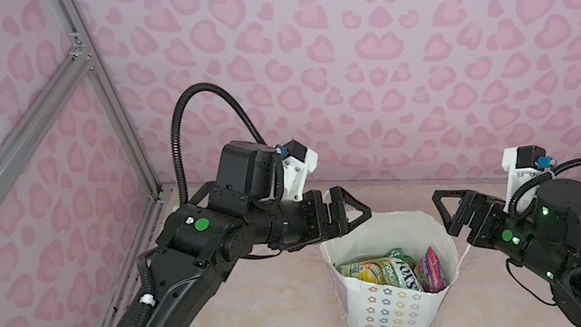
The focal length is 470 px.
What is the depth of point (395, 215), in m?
0.819
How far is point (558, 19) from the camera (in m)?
0.943
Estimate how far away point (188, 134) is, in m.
1.140
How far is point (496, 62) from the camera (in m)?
1.013
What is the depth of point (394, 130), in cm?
114.5
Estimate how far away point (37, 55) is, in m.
0.825
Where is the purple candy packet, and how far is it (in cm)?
(430, 276), 79.5 cm
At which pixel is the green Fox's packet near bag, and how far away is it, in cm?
(387, 269), 84.3 cm
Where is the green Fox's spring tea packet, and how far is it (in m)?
(399, 268), 0.842 m
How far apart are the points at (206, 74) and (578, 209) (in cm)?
82.6
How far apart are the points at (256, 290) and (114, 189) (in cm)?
41.9
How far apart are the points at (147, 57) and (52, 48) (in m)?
0.171
